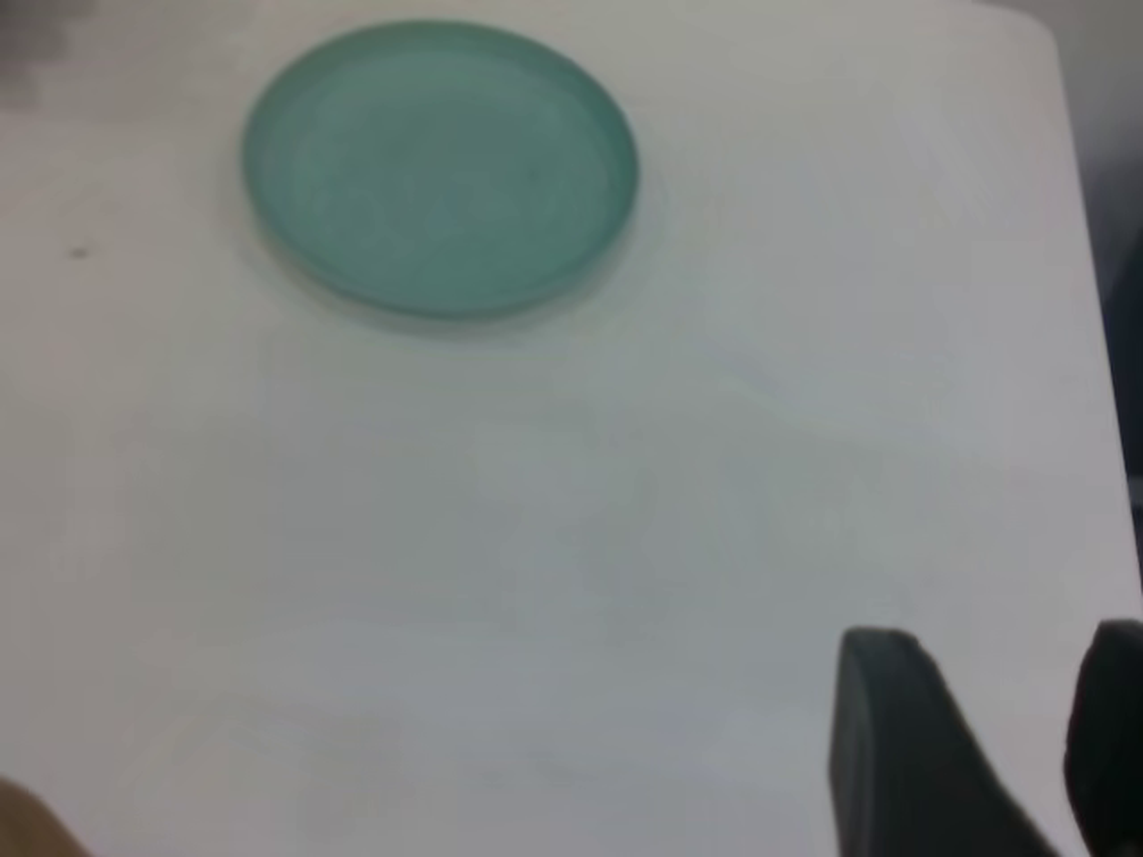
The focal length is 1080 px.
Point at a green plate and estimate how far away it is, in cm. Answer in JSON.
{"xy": [443, 165], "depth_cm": 58.7}
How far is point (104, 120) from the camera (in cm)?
58.6
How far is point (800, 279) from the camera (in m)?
0.57
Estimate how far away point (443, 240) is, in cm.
56.0
